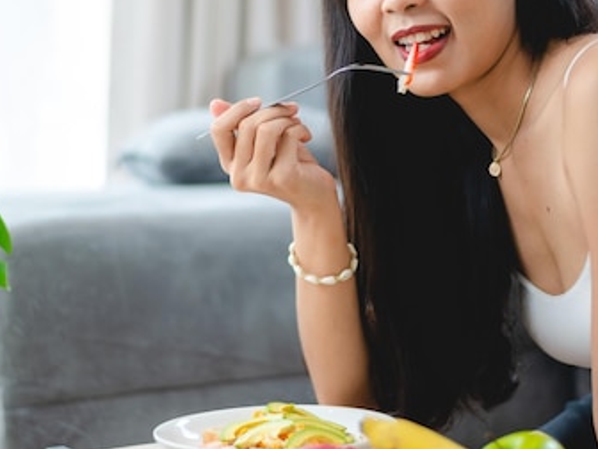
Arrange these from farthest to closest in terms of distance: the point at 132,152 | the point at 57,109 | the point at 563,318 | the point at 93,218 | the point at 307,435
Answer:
the point at 57,109, the point at 132,152, the point at 93,218, the point at 563,318, the point at 307,435

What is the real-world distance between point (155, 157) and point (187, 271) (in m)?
0.70

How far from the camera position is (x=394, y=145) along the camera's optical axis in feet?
4.84

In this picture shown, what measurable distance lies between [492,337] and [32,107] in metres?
2.19

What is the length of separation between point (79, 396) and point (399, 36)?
91 cm

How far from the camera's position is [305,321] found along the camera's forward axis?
146 cm

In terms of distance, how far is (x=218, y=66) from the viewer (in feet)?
12.0

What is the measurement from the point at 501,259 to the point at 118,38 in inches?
89.2

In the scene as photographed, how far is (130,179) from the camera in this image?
302 cm

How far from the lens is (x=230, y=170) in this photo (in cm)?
137

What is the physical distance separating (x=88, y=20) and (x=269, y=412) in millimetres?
2575

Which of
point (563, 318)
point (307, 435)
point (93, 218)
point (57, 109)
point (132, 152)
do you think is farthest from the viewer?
point (57, 109)

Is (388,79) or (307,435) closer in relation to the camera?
(307,435)

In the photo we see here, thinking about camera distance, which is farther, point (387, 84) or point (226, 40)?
point (226, 40)

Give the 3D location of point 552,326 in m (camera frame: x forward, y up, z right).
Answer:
(1.36, -0.11, 0.27)

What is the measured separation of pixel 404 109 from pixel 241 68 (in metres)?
2.15

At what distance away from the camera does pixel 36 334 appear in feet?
6.25

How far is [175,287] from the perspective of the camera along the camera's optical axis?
2019 mm

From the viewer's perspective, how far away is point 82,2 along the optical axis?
349cm

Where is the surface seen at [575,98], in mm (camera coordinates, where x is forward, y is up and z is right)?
(1163, 114, 252)

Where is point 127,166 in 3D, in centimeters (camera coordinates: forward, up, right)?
(284, 13, -38)

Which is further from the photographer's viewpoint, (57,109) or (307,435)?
(57,109)

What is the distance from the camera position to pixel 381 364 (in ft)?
4.85
